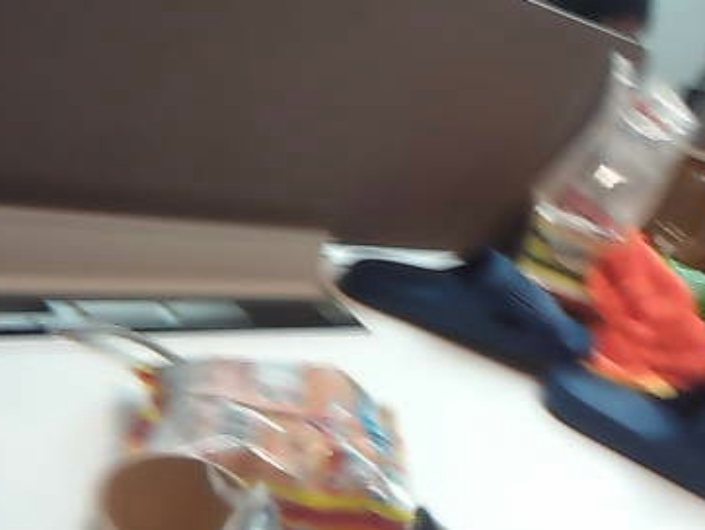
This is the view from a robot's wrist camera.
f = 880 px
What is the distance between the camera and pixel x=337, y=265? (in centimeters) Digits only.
97.0
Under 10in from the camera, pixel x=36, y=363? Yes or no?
No.
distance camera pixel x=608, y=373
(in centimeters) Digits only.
91.9
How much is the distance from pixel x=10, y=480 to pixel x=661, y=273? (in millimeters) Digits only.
721
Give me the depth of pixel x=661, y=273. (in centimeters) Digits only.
99.0
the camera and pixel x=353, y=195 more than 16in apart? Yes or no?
Yes.
